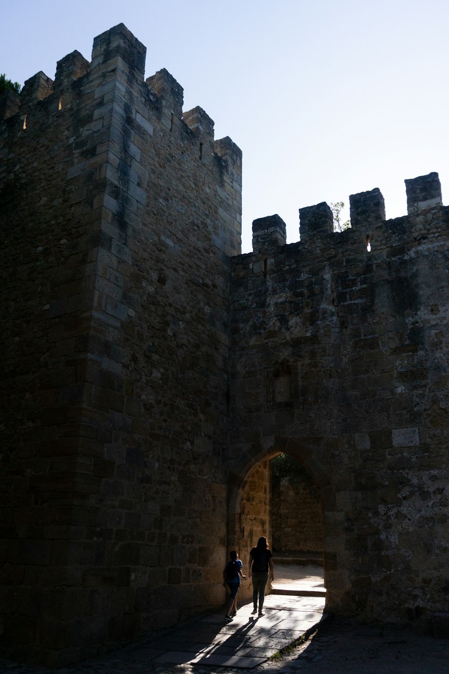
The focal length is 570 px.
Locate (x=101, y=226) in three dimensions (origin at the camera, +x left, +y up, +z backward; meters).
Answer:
(1.43, 1.28, -6.62)

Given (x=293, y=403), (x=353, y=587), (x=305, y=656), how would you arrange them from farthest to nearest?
(x=293, y=403) > (x=353, y=587) > (x=305, y=656)

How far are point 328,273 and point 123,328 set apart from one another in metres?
3.28

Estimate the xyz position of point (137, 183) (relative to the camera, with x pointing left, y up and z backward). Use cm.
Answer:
(113, 199, -743)

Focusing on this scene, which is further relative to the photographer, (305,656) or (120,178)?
(120,178)

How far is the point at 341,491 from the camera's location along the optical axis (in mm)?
7152

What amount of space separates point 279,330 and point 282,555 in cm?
860

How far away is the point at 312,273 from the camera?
8.47 metres

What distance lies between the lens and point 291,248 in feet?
28.9

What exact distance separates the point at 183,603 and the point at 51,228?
4864 mm

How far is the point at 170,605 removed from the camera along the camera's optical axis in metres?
6.55

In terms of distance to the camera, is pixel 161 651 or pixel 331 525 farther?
pixel 331 525

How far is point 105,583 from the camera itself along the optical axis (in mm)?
5667

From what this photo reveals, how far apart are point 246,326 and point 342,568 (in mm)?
3707

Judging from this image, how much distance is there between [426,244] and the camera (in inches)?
302

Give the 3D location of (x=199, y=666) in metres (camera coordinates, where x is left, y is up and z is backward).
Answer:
(0.23, -3.03, -5.19)

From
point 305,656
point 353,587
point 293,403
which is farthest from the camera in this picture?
point 293,403

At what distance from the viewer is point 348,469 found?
23.6 feet

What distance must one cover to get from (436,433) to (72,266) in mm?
4748

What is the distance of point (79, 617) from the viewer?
5.31 meters

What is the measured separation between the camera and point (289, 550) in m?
15.2

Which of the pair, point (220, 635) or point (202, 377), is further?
point (202, 377)

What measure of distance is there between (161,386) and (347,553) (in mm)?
3038
